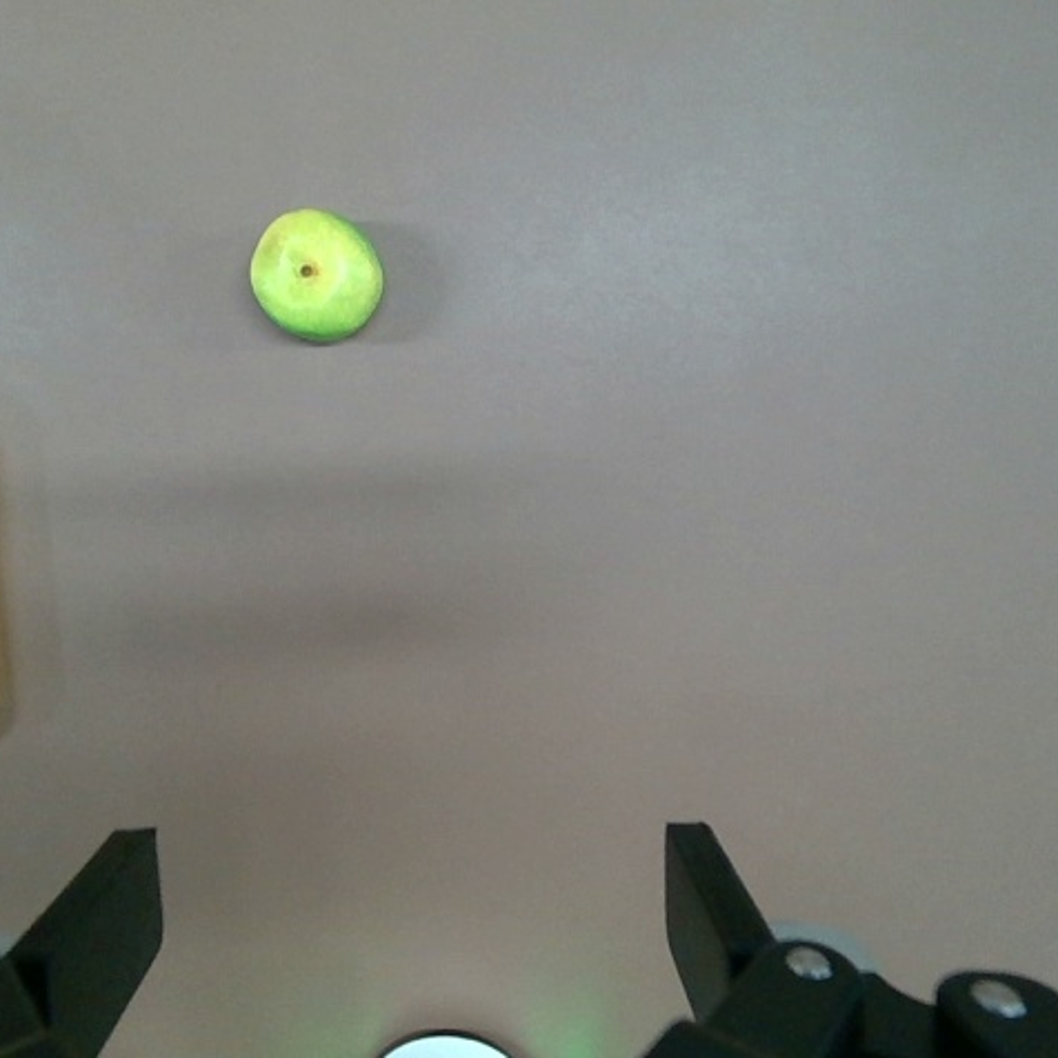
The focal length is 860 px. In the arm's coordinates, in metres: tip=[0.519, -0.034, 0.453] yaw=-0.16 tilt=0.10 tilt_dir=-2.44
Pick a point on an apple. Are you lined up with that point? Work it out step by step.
Apple: pixel (318, 278)
Going straight down, the gripper lands at: (488, 491)
Gap right in the image ≈ -0.100 m
Gap up in the image ≈ 0.141 m
Image right, in the arm's axes = (cos(yaw), sin(yaw)) = (cos(-0.16), sin(-0.16)) = (0.987, -0.159)
Image up, in the arm's axes = (-sin(yaw), cos(yaw)) = (0.159, 0.987)
Move = gap right · image right + gap up · image up = -0.100 · (0.987, -0.159) + 0.141 · (0.159, 0.987) = (-0.076, 0.155) m
Target = tip + move = (0.519, -0.034) + (-0.076, 0.155) = (0.443, 0.121) m
Distance to move = √((-0.076)² + 0.155²) = 0.173 m
Lined up (within 0.02 m)? 0.173 ≥ 0.02, so no
